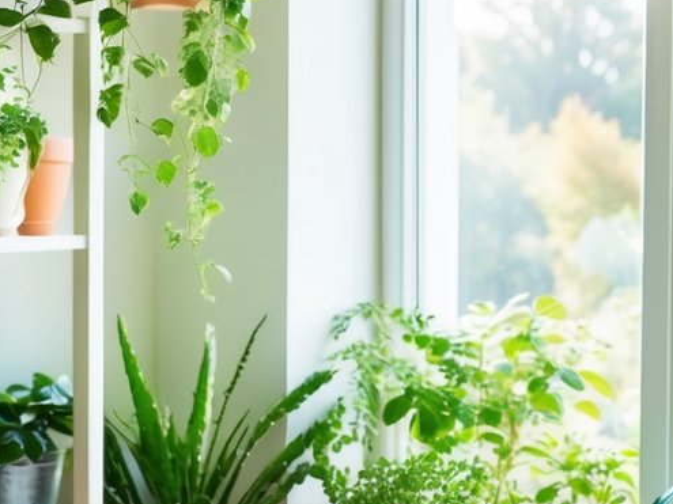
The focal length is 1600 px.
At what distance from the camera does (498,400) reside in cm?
307

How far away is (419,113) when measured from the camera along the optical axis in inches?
132

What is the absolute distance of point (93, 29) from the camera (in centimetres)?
264

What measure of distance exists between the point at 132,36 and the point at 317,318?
26.3 inches

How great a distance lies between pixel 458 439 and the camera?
3.08 m

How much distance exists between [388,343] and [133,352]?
547 millimetres

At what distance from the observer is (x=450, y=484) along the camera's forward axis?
9.89 ft

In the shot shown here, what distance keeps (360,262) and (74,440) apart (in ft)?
2.73

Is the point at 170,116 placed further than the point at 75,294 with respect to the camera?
Yes

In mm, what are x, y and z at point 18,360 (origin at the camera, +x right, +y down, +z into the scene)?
(-602, 207, 2996)

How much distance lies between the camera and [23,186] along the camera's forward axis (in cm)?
255

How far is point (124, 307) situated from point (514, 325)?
0.77 metres

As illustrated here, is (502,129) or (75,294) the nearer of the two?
(75,294)

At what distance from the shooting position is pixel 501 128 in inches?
129

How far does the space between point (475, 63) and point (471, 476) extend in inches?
33.4

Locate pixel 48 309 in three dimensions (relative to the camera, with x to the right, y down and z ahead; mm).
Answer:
(-556, 111, 3060)

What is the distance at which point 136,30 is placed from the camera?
319 centimetres

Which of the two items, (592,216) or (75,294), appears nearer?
(75,294)

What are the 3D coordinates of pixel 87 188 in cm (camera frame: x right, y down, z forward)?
(-42, -11, 269)

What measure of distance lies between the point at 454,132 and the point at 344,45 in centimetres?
30

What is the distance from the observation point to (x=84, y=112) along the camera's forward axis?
8.73ft
